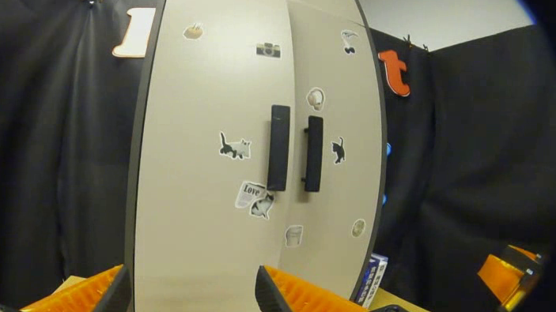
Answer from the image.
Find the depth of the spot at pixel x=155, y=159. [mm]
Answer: I'd estimate 342 millimetres.
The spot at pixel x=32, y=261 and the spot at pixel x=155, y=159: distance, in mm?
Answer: Close to 727 millimetres.
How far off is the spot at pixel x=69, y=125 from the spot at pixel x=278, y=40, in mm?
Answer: Best guess: 805 millimetres.
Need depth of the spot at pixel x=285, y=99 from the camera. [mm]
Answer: Around 396 millimetres.
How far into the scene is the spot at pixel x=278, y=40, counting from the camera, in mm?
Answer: Roughly 406 millimetres.
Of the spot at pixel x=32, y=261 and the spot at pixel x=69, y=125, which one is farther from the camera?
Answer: It would be the spot at pixel x=69, y=125.
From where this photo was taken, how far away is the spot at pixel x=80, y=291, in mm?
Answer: It's roughly 75 millimetres from the lens.
